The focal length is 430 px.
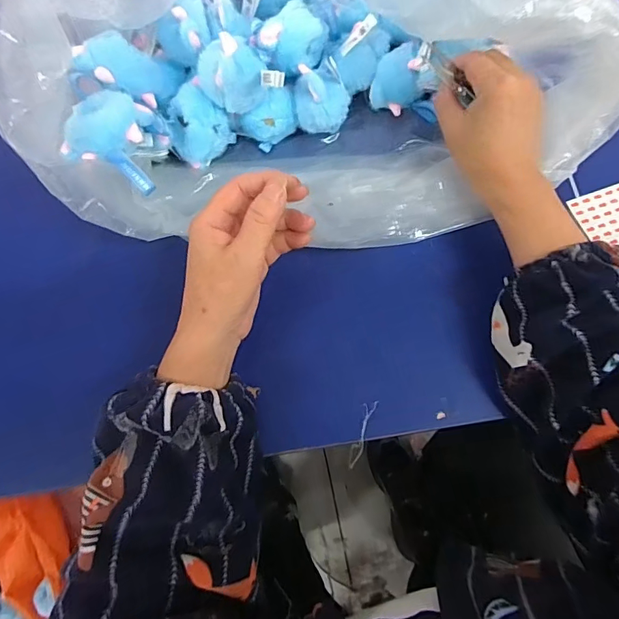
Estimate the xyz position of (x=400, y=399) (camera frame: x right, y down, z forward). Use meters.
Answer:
(0.074, 0.073, 0.349)

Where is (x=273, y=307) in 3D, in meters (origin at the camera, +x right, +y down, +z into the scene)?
(-0.030, -0.001, 0.358)

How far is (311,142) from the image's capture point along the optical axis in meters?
0.410

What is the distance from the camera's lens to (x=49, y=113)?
1.078 ft

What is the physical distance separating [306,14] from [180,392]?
313mm

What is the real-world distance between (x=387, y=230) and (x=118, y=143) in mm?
217

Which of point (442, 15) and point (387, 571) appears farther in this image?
point (387, 571)

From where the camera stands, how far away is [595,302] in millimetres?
297

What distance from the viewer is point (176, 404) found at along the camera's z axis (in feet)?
0.864

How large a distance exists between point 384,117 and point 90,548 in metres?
0.420

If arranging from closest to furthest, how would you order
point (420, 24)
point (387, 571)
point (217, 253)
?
point (217, 253)
point (420, 24)
point (387, 571)

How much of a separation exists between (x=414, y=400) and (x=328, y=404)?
70mm

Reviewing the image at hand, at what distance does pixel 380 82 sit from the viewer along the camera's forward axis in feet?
1.305

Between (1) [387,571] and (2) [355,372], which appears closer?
(2) [355,372]

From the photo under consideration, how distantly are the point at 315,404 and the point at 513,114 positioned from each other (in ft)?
0.870

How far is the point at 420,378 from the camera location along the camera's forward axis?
1.165ft

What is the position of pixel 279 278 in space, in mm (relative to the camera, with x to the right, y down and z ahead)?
(-25, -26, 357)

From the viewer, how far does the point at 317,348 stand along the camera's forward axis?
0.358m

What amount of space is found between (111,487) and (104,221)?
7.58 inches

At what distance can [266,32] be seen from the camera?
345 mm

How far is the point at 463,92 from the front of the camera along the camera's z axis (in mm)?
330

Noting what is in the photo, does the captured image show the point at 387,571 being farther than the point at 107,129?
Yes

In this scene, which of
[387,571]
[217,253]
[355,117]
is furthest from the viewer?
[387,571]
